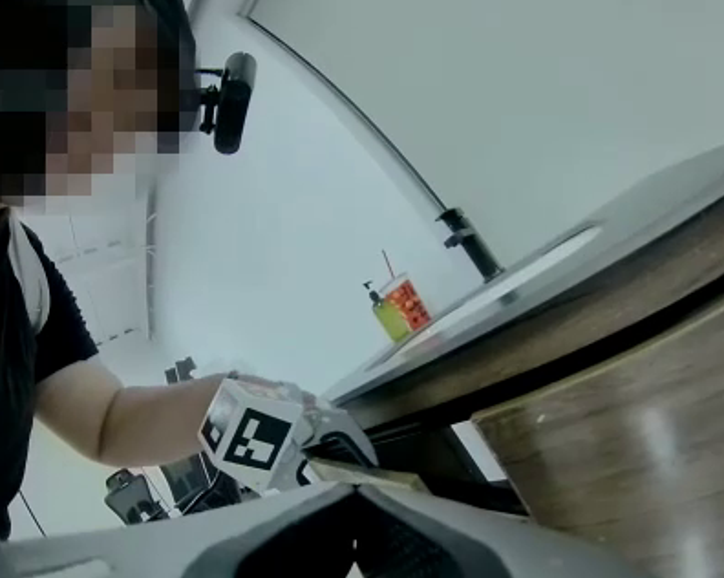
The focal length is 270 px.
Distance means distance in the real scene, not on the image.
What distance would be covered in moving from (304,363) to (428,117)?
113.1cm

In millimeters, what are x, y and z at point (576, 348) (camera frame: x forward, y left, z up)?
(191, -179, -42)

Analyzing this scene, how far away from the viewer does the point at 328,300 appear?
42.40 inches

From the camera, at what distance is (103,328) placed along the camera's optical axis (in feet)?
8.993

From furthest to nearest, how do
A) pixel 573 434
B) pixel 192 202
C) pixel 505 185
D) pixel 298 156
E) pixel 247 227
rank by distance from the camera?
pixel 192 202, pixel 247 227, pixel 298 156, pixel 505 185, pixel 573 434

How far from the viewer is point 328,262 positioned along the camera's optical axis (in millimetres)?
1027

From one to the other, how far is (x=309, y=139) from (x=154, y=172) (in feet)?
5.290

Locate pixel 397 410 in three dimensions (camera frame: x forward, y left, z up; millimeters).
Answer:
(314, -45, -148)

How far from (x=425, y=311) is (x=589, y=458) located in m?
0.515

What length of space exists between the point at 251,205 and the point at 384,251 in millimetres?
717

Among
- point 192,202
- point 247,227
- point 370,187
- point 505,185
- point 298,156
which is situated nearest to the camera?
point 505,185

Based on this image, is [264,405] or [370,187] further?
[370,187]

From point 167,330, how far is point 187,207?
1.908 metres

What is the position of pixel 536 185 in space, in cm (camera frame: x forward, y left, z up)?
(67.9, -46.8, 29.7)

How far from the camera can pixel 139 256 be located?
7.295 feet

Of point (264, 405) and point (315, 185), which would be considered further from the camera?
point (315, 185)

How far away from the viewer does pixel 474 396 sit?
0.838 feet

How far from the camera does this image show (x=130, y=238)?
2.187m

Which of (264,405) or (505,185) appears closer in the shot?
(264,405)

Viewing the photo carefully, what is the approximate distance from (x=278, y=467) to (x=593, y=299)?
0.302 metres

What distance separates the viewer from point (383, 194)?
82.3 centimetres

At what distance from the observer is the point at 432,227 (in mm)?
782

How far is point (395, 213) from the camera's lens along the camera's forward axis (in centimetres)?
81.4
